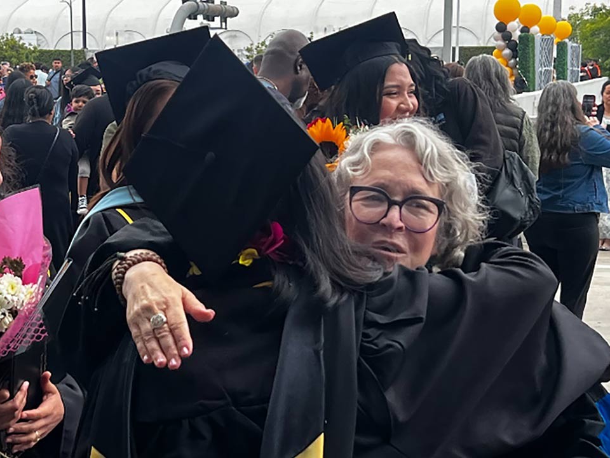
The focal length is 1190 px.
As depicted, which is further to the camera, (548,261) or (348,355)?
(548,261)

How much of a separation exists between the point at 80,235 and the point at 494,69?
171 inches

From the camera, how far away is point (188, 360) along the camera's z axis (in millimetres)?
2113

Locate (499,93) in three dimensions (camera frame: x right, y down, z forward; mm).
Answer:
(1073, -753, 6696)

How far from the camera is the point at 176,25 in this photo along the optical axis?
10279 mm

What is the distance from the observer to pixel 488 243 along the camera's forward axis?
290 cm

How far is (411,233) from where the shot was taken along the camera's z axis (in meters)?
2.73

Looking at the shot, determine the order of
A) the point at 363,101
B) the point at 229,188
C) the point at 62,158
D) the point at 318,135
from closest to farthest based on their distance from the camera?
1. the point at 229,188
2. the point at 318,135
3. the point at 363,101
4. the point at 62,158

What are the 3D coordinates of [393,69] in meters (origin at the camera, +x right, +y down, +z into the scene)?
(0.36, -0.65, 4.91)

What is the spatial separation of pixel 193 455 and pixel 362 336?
381mm

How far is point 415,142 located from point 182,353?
112 cm

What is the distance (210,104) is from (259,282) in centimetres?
35

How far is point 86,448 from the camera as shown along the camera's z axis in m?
2.21

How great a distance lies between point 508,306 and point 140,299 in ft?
2.52

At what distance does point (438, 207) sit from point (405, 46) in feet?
8.02

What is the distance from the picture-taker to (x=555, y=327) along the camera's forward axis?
2.50 metres

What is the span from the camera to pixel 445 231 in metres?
2.89

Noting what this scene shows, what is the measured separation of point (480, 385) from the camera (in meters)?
2.29

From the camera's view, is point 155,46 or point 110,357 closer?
point 110,357

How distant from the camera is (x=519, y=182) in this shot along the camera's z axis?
5.12m

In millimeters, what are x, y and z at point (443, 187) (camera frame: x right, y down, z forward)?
(329, -99, 2863)

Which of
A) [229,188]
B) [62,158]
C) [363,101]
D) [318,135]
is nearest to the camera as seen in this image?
[229,188]

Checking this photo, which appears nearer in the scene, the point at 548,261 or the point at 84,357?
the point at 84,357
